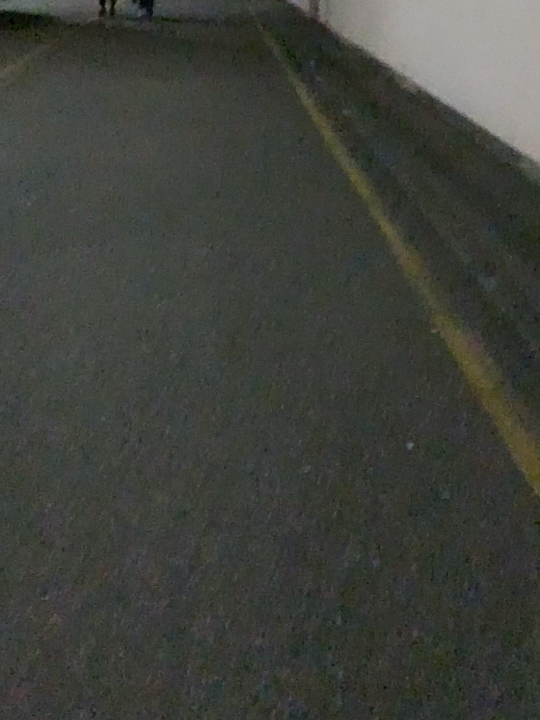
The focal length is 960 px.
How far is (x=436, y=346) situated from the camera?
11.7 feet

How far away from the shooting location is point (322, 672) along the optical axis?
1995mm

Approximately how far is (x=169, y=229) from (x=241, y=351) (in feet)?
5.00

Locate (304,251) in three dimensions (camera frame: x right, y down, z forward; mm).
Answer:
(166, -514, 4522)

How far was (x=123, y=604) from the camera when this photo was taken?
2178 mm

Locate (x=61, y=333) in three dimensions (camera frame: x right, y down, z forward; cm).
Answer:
(-78, -10, 359)

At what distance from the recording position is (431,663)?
6.65 ft

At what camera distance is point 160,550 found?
2361 millimetres

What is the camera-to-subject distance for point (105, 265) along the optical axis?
429cm

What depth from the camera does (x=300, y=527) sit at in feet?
8.07

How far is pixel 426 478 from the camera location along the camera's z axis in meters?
2.70

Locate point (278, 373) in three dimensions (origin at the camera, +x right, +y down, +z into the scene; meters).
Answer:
(0.03, 0.05, 3.31)

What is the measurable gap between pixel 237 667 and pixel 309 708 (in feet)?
0.58

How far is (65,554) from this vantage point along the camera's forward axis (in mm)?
2337
